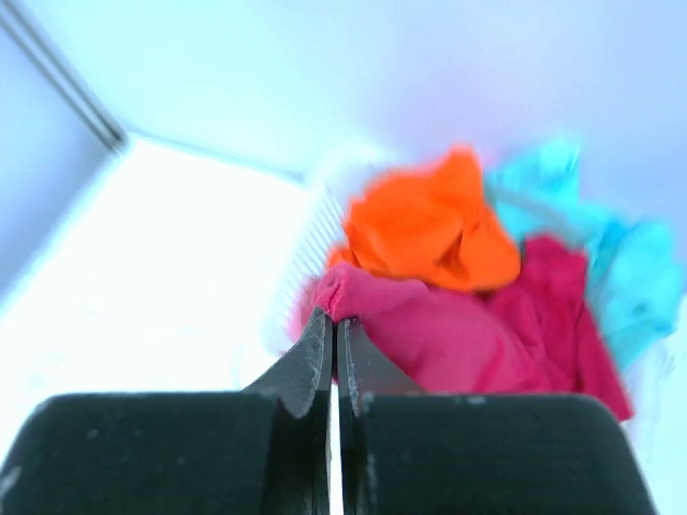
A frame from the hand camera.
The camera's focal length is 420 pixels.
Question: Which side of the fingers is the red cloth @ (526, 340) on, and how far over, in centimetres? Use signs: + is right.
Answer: +16.3

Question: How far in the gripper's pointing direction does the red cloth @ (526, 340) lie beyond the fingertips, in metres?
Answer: 0.099

